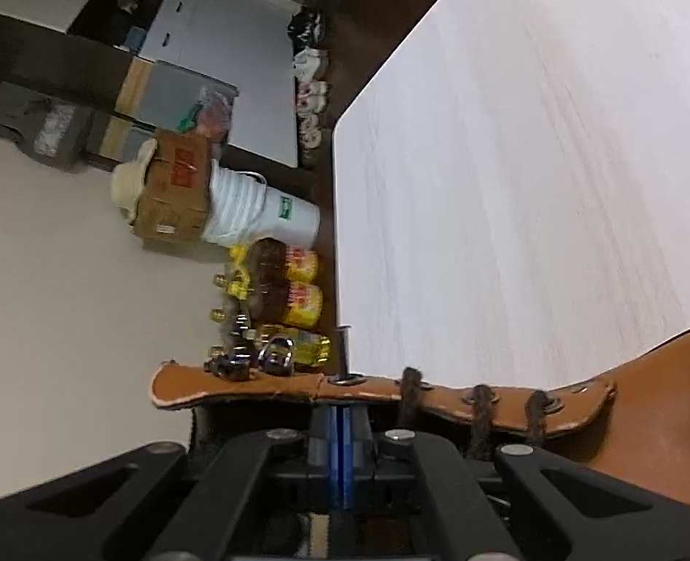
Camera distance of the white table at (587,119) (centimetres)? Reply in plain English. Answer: Measured from the camera, the white table at (587,119) is 24.0 cm away.
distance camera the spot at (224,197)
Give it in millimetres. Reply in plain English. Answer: Looking through the camera, the spot at (224,197) is about 1964 mm away.
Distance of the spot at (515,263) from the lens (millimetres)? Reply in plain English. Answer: The range from the camera to the spot at (515,263) is 269 mm.
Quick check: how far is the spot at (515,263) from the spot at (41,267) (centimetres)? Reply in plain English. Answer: The straight-line distance between the spot at (515,263) and the spot at (41,267) is 184.2 cm.
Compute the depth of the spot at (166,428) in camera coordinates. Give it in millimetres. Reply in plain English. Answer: The range from the camera to the spot at (166,428) is 1674 mm.
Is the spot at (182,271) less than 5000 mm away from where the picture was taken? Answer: Yes
